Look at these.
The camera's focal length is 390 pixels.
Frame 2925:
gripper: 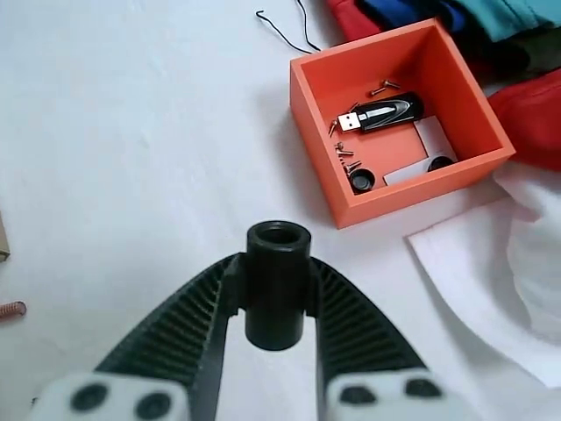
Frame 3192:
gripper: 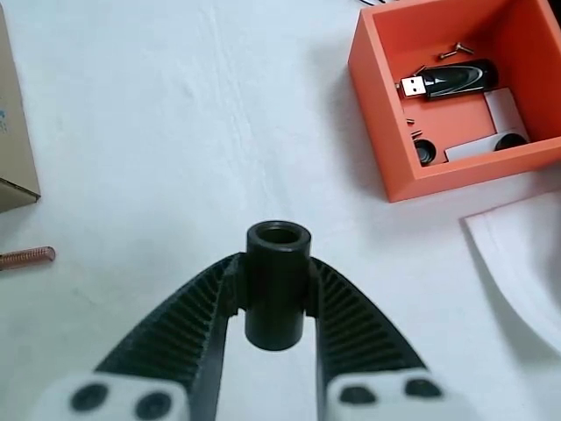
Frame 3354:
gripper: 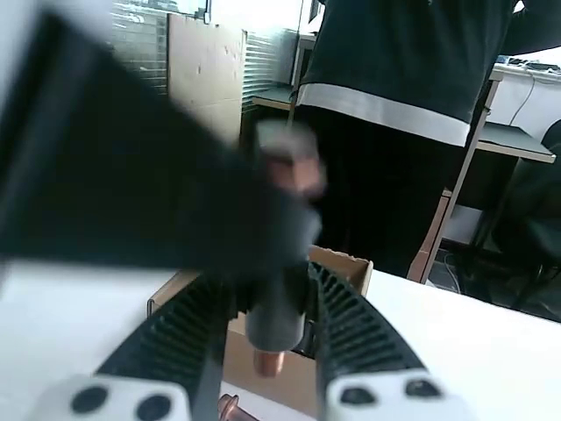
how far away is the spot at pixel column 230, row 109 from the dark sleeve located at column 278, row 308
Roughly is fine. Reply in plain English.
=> I'd say 133 cm.
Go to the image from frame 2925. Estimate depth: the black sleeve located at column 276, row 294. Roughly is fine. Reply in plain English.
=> The black sleeve located at column 276, row 294 sits about 13 cm away.
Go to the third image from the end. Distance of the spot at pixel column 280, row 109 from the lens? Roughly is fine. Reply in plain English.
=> The spot at pixel column 280, row 109 sits about 29 cm away.
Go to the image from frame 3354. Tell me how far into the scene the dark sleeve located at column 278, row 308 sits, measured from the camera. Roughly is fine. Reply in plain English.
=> It's 13 cm away.
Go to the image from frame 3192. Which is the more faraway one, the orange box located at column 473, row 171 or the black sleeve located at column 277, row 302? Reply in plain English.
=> It would be the orange box.
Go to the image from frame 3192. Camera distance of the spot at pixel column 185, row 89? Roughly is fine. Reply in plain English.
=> The camera is 26 cm from the spot at pixel column 185, row 89.
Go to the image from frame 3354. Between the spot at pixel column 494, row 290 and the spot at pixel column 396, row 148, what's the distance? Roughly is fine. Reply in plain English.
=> That's roughly 125 cm.
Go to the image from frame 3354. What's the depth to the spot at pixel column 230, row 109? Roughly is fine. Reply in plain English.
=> It's roughly 138 cm from the lens.
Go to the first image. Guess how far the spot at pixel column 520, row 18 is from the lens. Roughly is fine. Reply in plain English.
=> Estimated at 24 cm.
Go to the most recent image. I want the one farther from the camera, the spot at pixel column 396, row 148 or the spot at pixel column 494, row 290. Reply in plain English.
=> It's the spot at pixel column 494, row 290.
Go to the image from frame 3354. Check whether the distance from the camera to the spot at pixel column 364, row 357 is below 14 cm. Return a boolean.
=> True
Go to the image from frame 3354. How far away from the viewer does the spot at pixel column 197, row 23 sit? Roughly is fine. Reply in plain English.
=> Its depth is about 111 cm.
